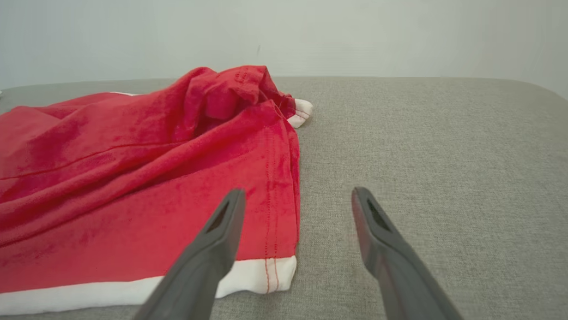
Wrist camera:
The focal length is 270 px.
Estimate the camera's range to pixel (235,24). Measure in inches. Somewhere near 22.8 inches.
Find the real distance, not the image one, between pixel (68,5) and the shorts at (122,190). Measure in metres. Looks like 0.658 metres.
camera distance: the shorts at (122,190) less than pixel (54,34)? Yes
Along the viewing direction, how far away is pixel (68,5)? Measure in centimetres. It's 62.4 centimetres away.
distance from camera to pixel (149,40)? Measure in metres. About 0.632 metres from the camera.
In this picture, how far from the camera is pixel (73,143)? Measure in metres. Pixel (73,143) sits about 0.200 metres away.
